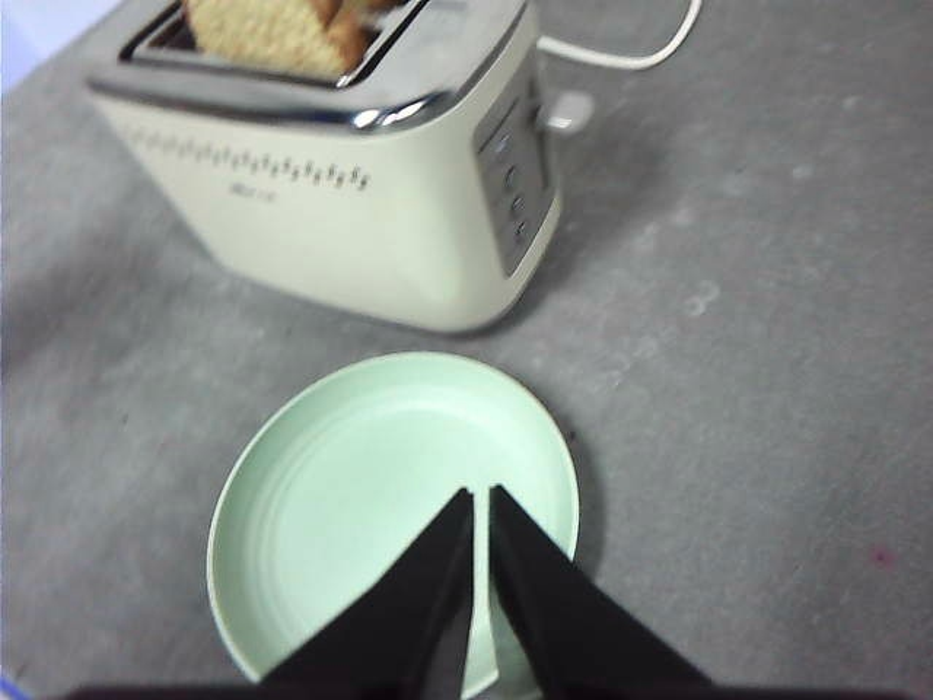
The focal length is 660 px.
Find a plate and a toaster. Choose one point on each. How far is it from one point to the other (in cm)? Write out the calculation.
Plate: at (347, 473), depth ≈ 39.0 cm
Toaster: at (387, 190), depth ≈ 32.2 cm
Offset in the image plane ≈ 15.5 cm
Depth offset = 39.0 - 32.2 = 6.8 cm
Total distance = sqrt(offset in the image plane^2 + depth offset^2) = sqrt(15.5^2 + 6.8^2) = 16.9 cm
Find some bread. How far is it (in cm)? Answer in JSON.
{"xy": [309, 37], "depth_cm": 32.6}
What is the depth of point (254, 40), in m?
0.340
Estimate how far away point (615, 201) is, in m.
0.485
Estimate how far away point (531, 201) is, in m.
0.397
